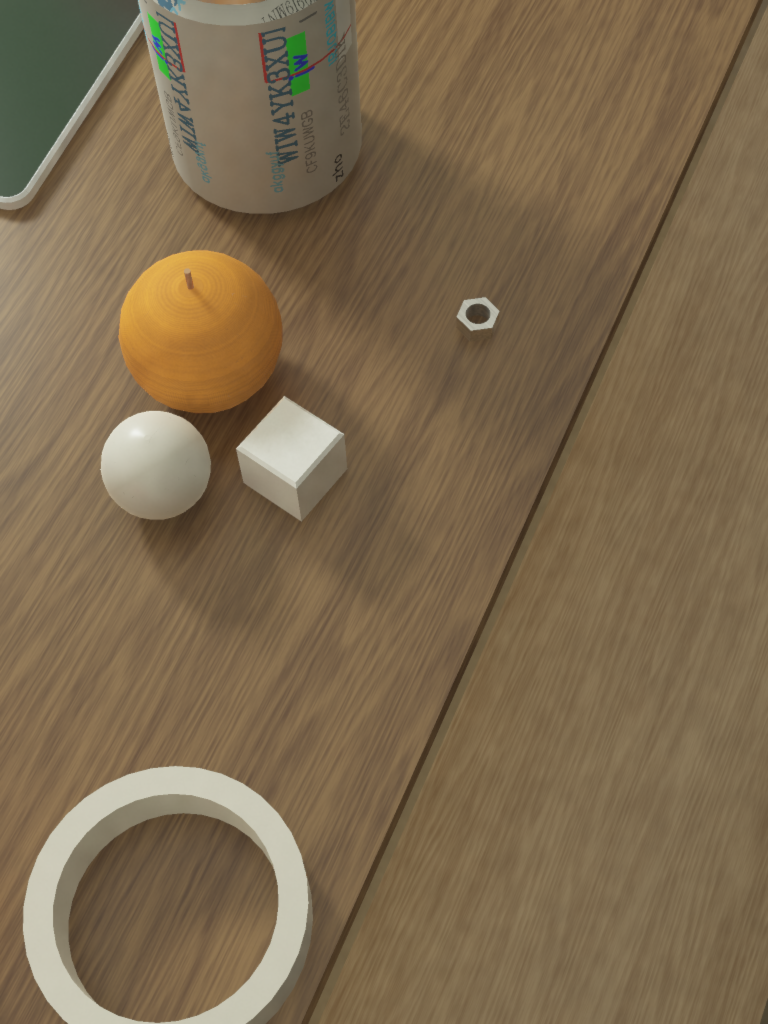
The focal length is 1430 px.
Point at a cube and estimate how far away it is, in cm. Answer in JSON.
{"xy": [292, 458], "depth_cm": 55.3}
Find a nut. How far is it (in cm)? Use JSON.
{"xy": [481, 310], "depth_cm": 61.6}
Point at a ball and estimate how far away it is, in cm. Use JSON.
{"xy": [155, 465], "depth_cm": 54.1}
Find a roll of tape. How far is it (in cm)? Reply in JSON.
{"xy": [128, 812], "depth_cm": 50.3}
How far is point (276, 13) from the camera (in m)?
0.544
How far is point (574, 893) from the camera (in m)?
1.140
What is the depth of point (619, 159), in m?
0.659
